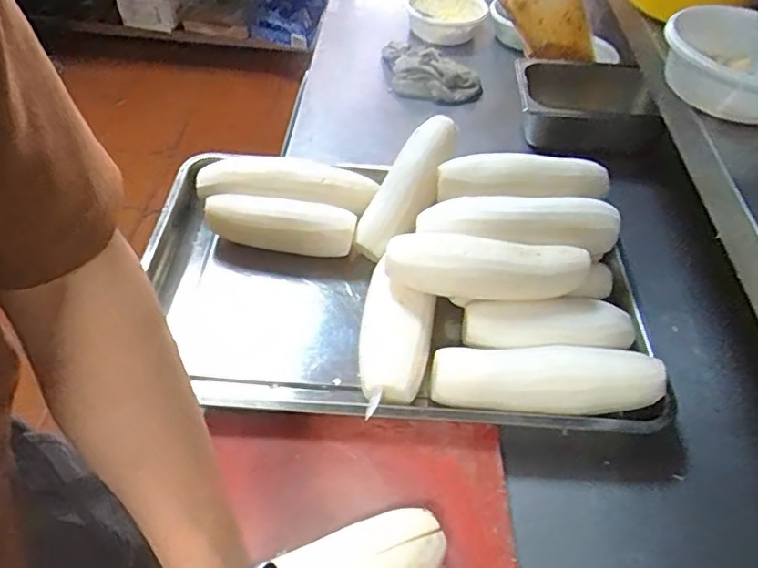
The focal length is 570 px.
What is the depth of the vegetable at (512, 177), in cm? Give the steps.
Edges: (438, 179), (609, 175)
Real size ~ 21.2 cm
Size in the image = sqrt((609 - 438)**2 + (179 - 175)**2) = 171 px
Distance from the camera = focal length * real size / size in the image = 570 * 21.2 / 171 = 70.7 cm
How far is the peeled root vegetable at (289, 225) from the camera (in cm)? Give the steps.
Edges: (204, 213), (354, 234)
Real size ~ 19.8 cm
Size in the image = sqrt((354 - 204)**2 + (234 - 213)**2) = 151 px
Distance from the camera = focal length * real size / size in the image = 570 * 19.8 / 151 = 74.7 cm
